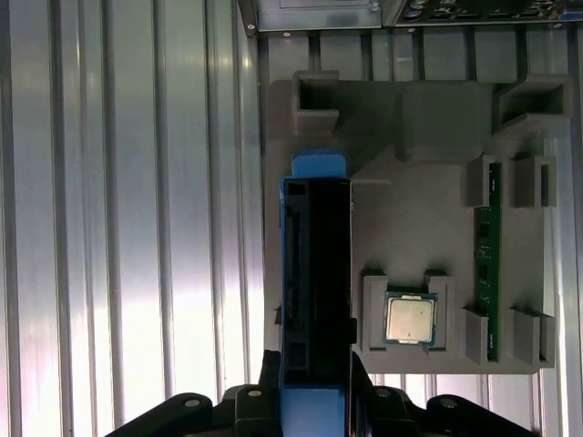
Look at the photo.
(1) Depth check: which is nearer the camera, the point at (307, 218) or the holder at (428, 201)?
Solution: the point at (307, 218)
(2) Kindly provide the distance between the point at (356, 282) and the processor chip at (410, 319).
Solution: 4.5 cm
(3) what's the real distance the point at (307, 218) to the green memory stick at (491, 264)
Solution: 18.7 cm
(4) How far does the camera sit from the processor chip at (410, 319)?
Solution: 25.4 cm
